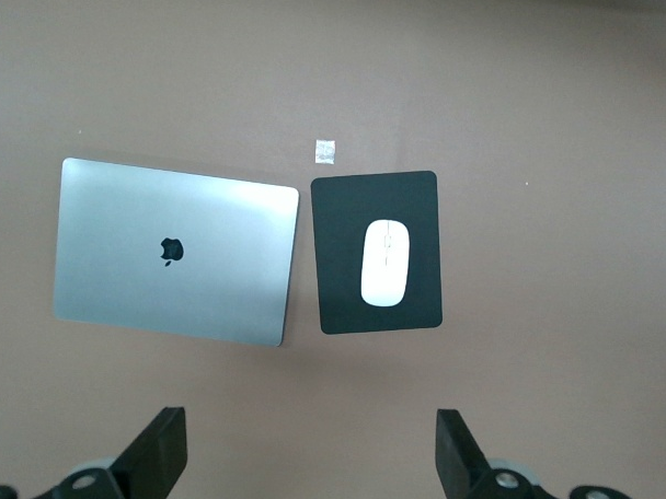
Prompt: What's the distance from my viewpoint to the small pale scrap located at (x=325, y=150)? In metres, please. Answer in JSON.
Response: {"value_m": 0.548}

Prompt: how far between the small pale scrap located at (x=325, y=150) and the spot at pixel (x=266, y=484)
In metres, please. Answer in JSON.
Response: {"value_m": 0.469}

Prompt: Tell me the distance from the viewpoint to the spot at pixel (x=662, y=472). In metres, please. Answer in JSON.
Response: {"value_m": 0.583}

Prompt: For this image, determine the depth of the spot at pixel (x=182, y=216). In metres, please. Answer in JSON.
Response: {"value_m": 0.546}

Prompt: Quick one: depth of the spot at pixel (x=266, y=484)? In metres, please. Answer in JSON.
Response: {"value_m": 0.590}

Prompt: What's the z-distance of the spot at pixel (x=83, y=368) from the camera? In metres, please. Answer in JSON.
Response: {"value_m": 0.577}

Prompt: From the camera, how far is the spot at pixel (x=375, y=255)? In metres, please. Answer in JSON.
Response: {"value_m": 0.557}

Prompt: What is the depth value of the spot at pixel (x=390, y=376)? In metres, please. Answer in JSON.
Response: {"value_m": 0.574}

